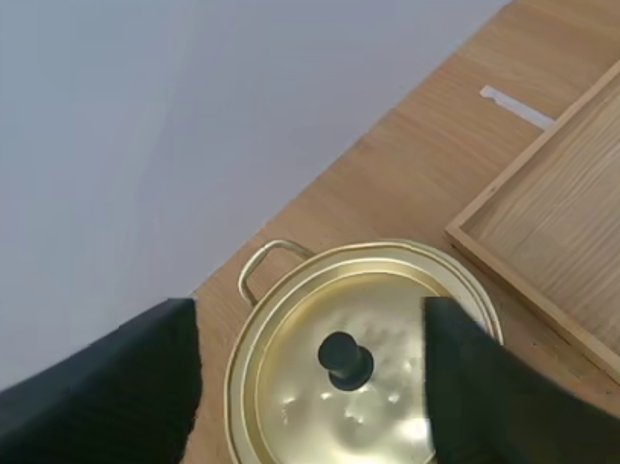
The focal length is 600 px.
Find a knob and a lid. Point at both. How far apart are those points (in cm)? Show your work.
Knob: at (345, 358), depth ≈ 32.5 cm
Lid: at (366, 431), depth ≈ 32.3 cm
Gap in the image plane ≈ 4.1 cm
Depth gap = 32.5 - 32.3 = 0.2 cm
Total distance = sqrt(gap in the image plane^2 + depth gap^2) = sqrt(4.1^2 + 0.2^2) = 4.1 cm
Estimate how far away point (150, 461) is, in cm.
9.3
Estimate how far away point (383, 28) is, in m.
0.500
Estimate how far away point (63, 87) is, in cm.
35.9
